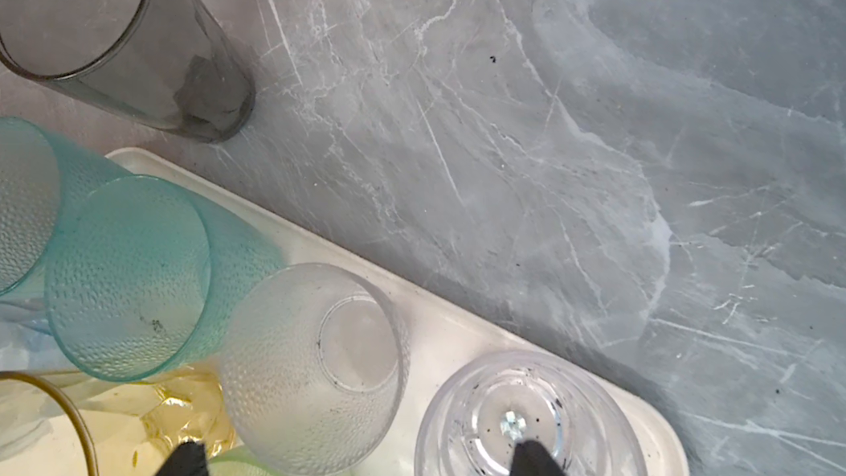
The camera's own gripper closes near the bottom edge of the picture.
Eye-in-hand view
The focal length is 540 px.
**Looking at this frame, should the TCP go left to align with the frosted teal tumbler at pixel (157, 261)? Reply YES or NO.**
YES.

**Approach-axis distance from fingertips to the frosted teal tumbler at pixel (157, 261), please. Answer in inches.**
Around 4.8 inches.

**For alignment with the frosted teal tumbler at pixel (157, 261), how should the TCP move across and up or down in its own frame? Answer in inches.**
Left: 3.3 inches, then down: 1.9 inches.

